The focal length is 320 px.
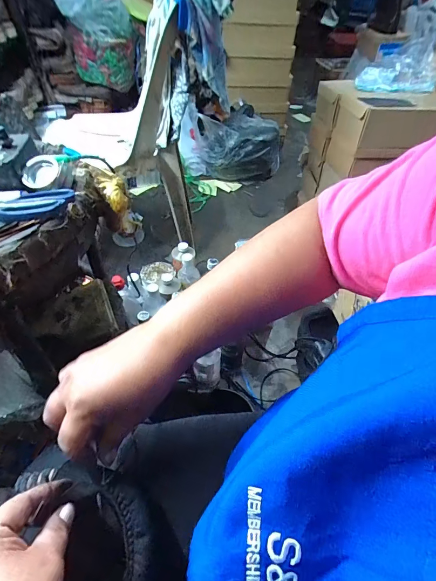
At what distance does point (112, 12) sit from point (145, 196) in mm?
713

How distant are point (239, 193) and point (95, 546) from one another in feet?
4.617

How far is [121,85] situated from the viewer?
4.870ft

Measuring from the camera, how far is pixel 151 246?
1.225 m

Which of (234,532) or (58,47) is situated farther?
(58,47)

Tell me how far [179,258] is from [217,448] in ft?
2.339

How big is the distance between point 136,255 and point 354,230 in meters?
0.983

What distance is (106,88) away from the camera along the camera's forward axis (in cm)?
148.7

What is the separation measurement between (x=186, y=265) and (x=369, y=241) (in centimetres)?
71.5

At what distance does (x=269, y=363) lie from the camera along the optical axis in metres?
0.895

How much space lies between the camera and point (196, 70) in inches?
29.62

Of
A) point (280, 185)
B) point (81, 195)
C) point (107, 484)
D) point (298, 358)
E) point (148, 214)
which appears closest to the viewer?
point (107, 484)

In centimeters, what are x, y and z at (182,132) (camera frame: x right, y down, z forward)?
(-16.6, -74.3, 152.5)

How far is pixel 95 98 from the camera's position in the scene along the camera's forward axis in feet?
4.849

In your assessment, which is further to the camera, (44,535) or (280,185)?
(280,185)

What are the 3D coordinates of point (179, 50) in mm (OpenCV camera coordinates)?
(-85, -535, 721)

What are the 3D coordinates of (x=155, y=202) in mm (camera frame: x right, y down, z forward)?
(-296, -416, 1527)

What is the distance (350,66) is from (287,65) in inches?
42.48

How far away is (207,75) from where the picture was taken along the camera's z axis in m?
0.749

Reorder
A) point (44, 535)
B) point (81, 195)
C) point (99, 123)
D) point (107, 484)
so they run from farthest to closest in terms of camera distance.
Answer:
1. point (99, 123)
2. point (81, 195)
3. point (107, 484)
4. point (44, 535)

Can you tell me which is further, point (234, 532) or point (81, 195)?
point (81, 195)

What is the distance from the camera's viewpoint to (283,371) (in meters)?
0.877

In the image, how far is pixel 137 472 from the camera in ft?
0.983
